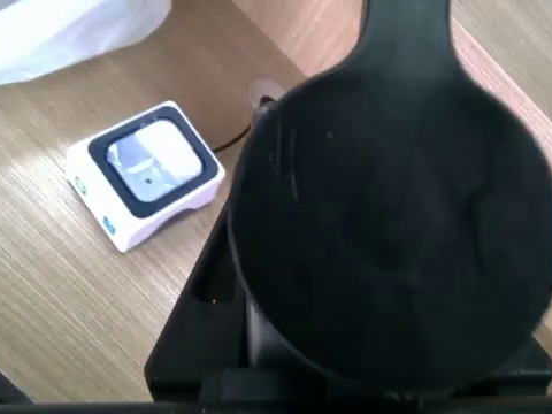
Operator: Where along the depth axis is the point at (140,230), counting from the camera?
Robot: Close to 34.6 centimetres.
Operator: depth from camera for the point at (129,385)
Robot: Maybe 32.5 centimetres.
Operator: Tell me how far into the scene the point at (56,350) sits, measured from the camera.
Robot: It's roughly 31.2 centimetres from the lens.
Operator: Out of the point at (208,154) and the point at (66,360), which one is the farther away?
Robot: Probably the point at (208,154).
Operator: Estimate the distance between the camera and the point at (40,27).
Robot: 35.1 centimetres from the camera.
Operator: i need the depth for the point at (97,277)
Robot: It's 34.1 centimetres away.
